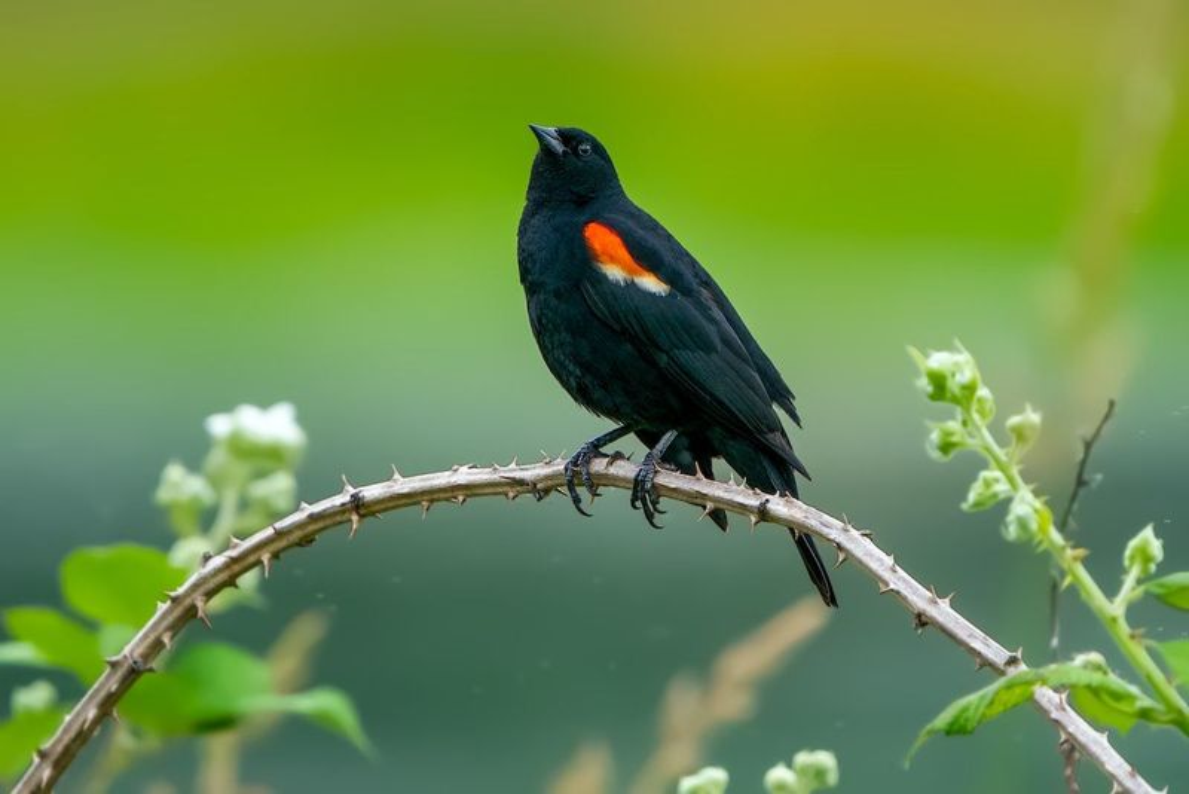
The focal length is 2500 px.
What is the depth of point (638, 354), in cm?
105.1
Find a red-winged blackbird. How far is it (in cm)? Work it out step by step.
Pixel: (647, 335)
Endpoints: (531, 125), (830, 602)
Span in the image = sqrt((830 - 531)**2 + (602 - 125)**2) = 563 px
True span ~ 23.9 cm
Depth = focal length * true span / span in the image = 2500 * 23.9 / 563 = 106.1 cm
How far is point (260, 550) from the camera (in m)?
0.771
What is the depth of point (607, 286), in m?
1.060
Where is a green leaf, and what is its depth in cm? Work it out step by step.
Pixel: (228, 696)
Endpoints: (133, 687), (352, 708)
Span in the image = sqrt((352 - 133)**2 + (708 - 687)**2) = 220 px
True span ~ 7.7 cm
Depth = focal length * true span / span in the image = 2500 * 7.7 / 220 = 87.5 cm
